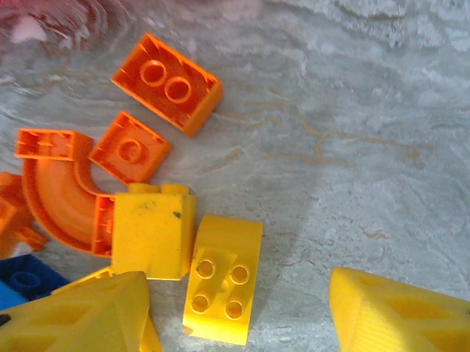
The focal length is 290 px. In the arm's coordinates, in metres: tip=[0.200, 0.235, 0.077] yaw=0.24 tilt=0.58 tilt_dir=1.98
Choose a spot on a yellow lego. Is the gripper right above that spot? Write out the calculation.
Yellow lego: at (225, 257)
Going straight down, the gripper lands at: (248, 262)
Gap right in the image ~ -0.011 m
Gap up in the image ~ 0.003 m
Image right, in the arm's axes = (cos(yaw), sin(yaw)) = (cos(0.24), sin(0.24)) = (0.971, 0.238)
Image up, in the arm's axes = (-sin(yaw), cos(yaw)) = (-0.238, 0.971)
Move = gap right * image right + gap up * image up = -0.011 * (0.971, 0.238) + 0.003 * (-0.238, 0.971) = (-0.011, 0.000) m
Target = tip + move = (0.200, 0.235) + (-0.011, 0.000) = (0.189, 0.235) m
Length of the move = sqrt((-0.011)**2 + 0.000**2) = 0.011 m
Lined up (within 0.02 m)? 0.011 < 0.02, so yes
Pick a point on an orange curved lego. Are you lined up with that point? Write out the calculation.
Orange curved lego: at (66, 202)
Going straight down, the gripper lands at: (248, 262)
Gap right in the image ~ -0.096 m
Gap up in the image ~ 0.031 m
Image right, in the arm's axes = (cos(yaw), sin(yaw)) = (cos(0.24), sin(0.24)) = (0.971, 0.238)
Image up, in the arm's axes = (-sin(yaw), cos(yaw)) = (-0.238, 0.971)
Move = gap right * image right + gap up * image up = -0.096 * (0.971, 0.238) + 0.031 * (-0.238, 0.971) = (-0.101, 0.007) m
Target = tip + move = (0.200, 0.235) + (-0.101, 0.007) = (0.099, 0.242) m
Length of the move = sqrt((-0.101)**2 + 0.007**2) = 0.101 m
Lined up (within 0.02 m)? 0.101 >= 0.02, so no
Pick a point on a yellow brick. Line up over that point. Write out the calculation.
Yellow brick: at (154, 232)
Going straight down, the gripper lands at: (248, 262)
Gap right in the image ~ -0.041 m
Gap up in the image ~ 0.015 m
Image right, in the arm's axes = (cos(yaw), sin(yaw)) = (cos(0.24), sin(0.24)) = (0.971, 0.238)
Image up, in the arm's axes = (-sin(yaw), cos(yaw)) = (-0.238, 0.971)
Move = gap right * image right + gap up * image up = -0.041 * (0.971, 0.238) + 0.015 * (-0.238, 0.971) = (-0.043, 0.005) m
Target = tip + move = (0.200, 0.235) + (-0.043, 0.005) = (0.157, 0.240) m
Length of the move = sqrt((-0.043)**2 + 0.005**2) = 0.043 m
Lined up to begin with (within 0.02 m)? 0.043 >= 0.02, so no
